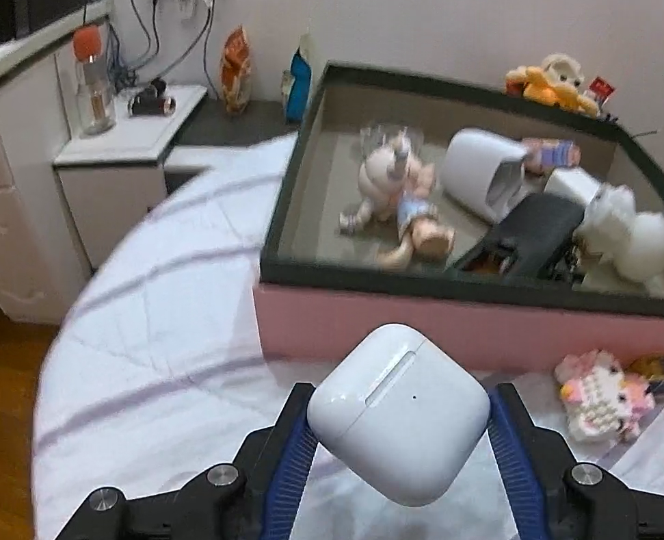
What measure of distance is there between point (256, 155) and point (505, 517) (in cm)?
29.0

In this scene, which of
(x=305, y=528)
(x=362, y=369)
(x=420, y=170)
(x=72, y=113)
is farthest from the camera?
(x=72, y=113)

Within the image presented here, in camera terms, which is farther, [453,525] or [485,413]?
[453,525]

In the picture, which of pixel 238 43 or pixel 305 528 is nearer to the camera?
pixel 305 528

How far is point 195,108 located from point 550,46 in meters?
1.01

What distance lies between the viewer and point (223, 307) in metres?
0.21

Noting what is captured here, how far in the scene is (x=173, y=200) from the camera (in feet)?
0.89

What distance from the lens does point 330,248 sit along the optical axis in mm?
241

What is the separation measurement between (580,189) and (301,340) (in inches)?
9.49

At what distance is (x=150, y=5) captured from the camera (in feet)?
3.01

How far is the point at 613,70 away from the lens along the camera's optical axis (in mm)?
980

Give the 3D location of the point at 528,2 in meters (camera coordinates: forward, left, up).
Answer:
(0.887, -0.498, 0.742)

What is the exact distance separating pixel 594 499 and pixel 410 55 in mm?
1178

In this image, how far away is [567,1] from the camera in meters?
0.86

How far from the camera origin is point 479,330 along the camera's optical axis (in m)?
0.17

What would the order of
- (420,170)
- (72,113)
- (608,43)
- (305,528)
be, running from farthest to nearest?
(608,43)
(72,113)
(420,170)
(305,528)

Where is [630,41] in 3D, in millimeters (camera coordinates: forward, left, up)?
(899, -864, 718)

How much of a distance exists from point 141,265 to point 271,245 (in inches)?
4.19

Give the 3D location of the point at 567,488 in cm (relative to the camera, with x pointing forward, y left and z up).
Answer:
(6.5, -4.5, -4.3)

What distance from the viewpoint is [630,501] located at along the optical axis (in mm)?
55

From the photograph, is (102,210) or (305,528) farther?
(102,210)

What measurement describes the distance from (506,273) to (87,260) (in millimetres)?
1158

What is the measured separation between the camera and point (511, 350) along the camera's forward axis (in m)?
0.18
